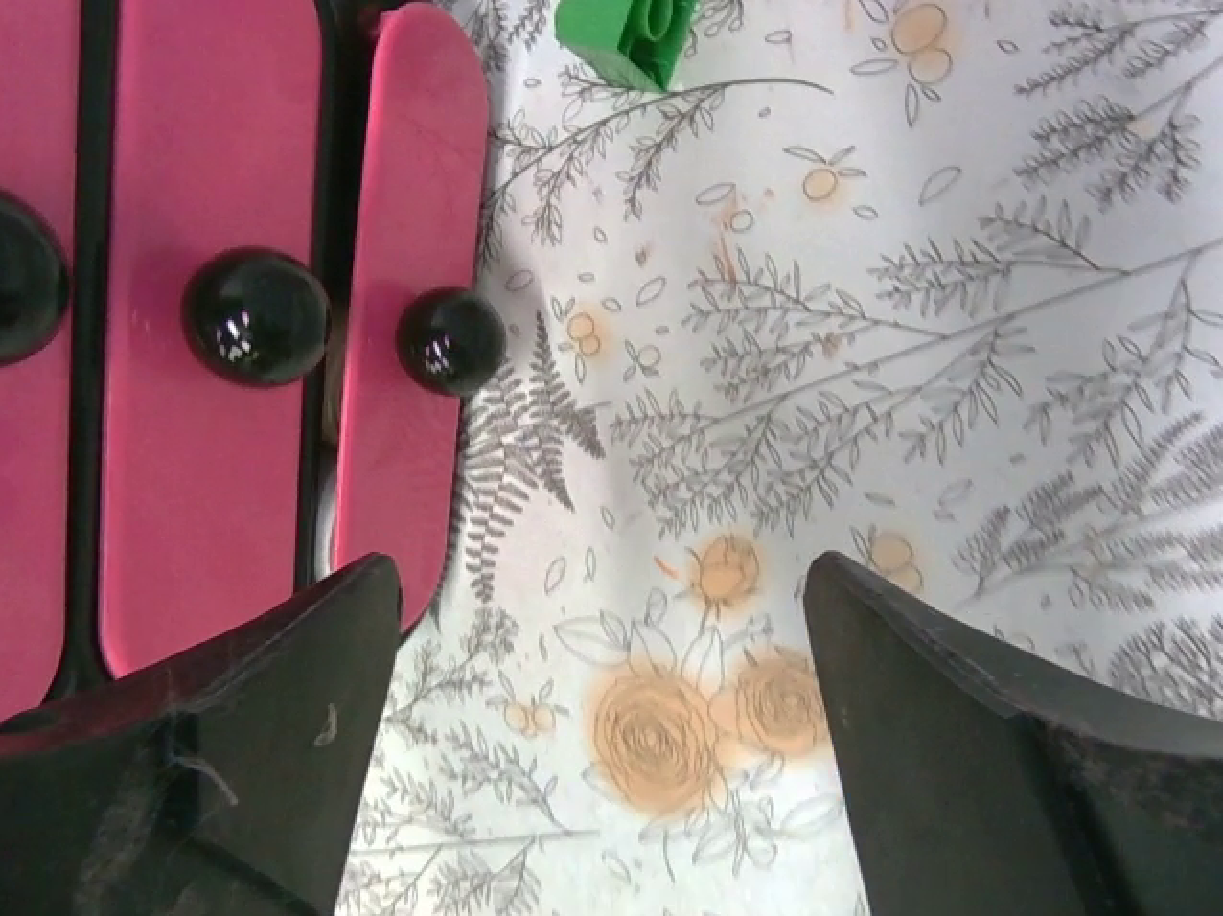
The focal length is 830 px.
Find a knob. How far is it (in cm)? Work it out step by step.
Pixel: (449, 340)
Edges: (412, 304), (488, 380)
Span in pixels = √((488 - 412)² + (380 - 304)²) = 107 px
Actual span ≈ 2.9 cm
Depth = focal length · actual span / span in pixels = 830 · 2.9 / 107 = 22.5 cm
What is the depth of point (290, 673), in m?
0.098
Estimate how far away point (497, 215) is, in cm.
26.2
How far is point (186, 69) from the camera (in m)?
0.176
